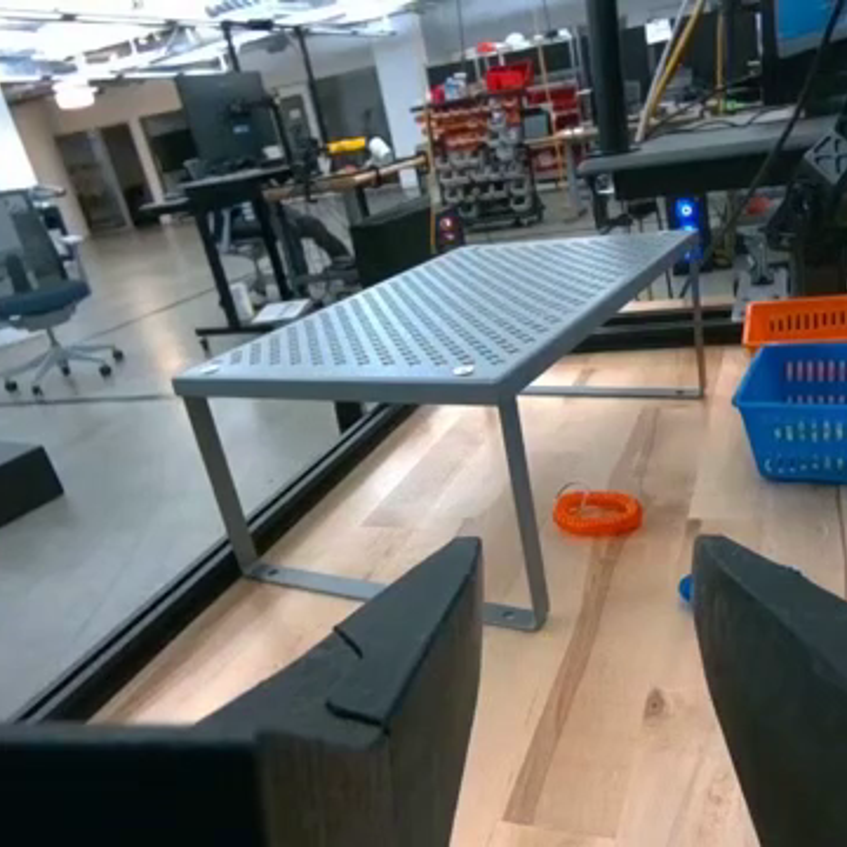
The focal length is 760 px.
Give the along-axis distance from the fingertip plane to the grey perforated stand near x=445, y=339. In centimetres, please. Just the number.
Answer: 30.5
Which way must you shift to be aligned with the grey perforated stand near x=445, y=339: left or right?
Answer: left
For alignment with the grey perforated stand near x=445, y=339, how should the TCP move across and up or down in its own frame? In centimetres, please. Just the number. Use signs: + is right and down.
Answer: (-5.2, 3.9)
